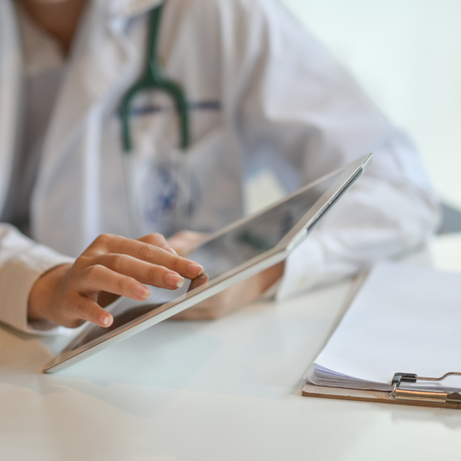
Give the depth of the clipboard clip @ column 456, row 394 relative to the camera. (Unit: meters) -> Approx. 0.474 meters
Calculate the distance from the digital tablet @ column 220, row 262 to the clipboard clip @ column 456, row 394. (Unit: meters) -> Approx. 0.161 meters
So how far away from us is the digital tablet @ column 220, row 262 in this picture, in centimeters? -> Approx. 53.5 centimeters
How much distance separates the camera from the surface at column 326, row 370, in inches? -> Approx. 19.9 inches
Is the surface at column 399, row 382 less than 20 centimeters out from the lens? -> Nope
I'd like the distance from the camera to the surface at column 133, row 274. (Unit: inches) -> Approx. 20.0 inches
